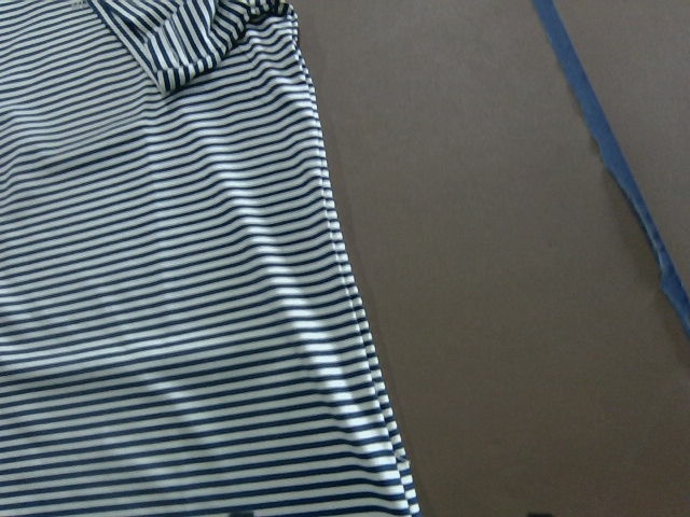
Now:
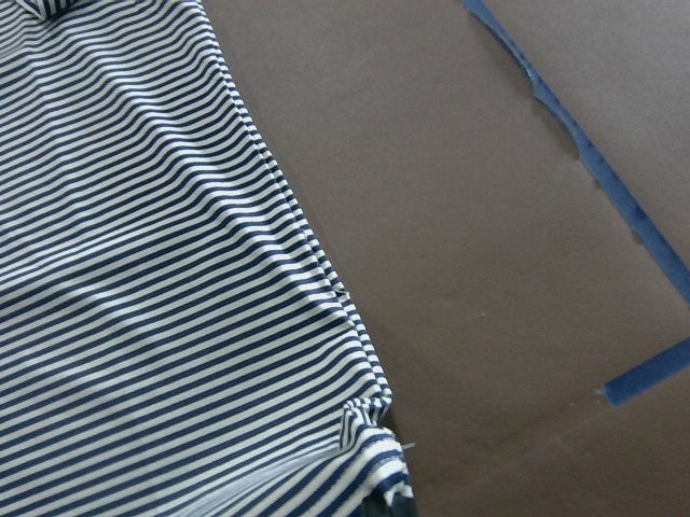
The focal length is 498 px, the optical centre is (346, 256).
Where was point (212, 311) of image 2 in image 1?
[273, 442]
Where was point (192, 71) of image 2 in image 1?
[294, 177]
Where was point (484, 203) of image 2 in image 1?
[573, 401]
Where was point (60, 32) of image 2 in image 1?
[177, 109]
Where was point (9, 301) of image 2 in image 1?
[97, 377]
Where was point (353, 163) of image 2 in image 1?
[439, 318]
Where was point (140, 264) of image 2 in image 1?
[215, 373]
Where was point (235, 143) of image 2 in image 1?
[323, 269]
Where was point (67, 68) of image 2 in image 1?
[178, 148]
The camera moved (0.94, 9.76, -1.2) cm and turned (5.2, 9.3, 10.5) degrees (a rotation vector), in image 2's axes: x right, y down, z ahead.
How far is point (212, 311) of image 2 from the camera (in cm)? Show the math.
In image 1: (273, 442)
Lens distortion: small
With the camera's turn undone = (273, 442) rotated by (-5.2, -9.3, -10.5) degrees = (226, 521)
Shift in y = 521 - 311 = 210 px
Pixels from centre = 521 - 256 = 265 px
Depth = (focal length * move down - pixels from centre * move ahead) / shift = (498 * 9.76 - 265 * (-1.2)) / 210 = (4860.48 - (-318)) / 210 = 5178.48 / 210 = 24.7 cm
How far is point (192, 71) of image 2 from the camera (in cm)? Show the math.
In image 1: (294, 177)
Lens distortion: small
With the camera's turn undone = (294, 177) rotated by (-5.2, -9.3, -10.5) degrees = (202, 239)
Shift in y = 239 - 71 = 168 px
Pixels from centre = 239 - 256 = -17 px
Depth = (focal length * move down - pixels from centre * move ahead) / shift = (498 * 9.76 - (-17) * (-1.2)) / 168 = (4860.48 - 20.4) / 168 = 4840.08 / 168 = 28.8 cm
